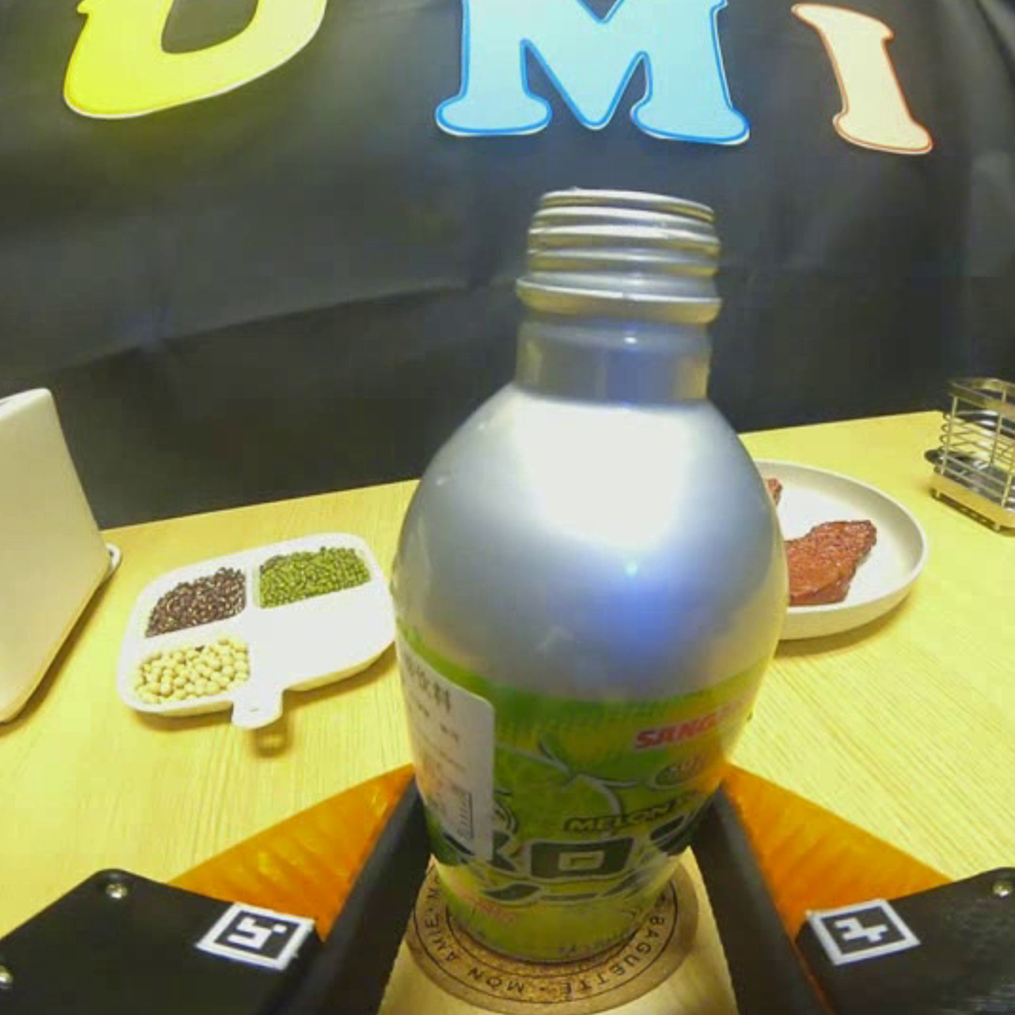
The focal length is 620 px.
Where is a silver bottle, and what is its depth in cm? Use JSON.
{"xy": [592, 592], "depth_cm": 7.4}
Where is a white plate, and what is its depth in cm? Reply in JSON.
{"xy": [820, 492], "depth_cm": 40.7}
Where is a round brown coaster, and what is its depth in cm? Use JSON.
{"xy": [509, 985], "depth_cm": 12.0}
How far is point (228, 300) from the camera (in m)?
0.445
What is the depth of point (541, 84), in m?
0.464
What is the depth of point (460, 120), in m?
0.453
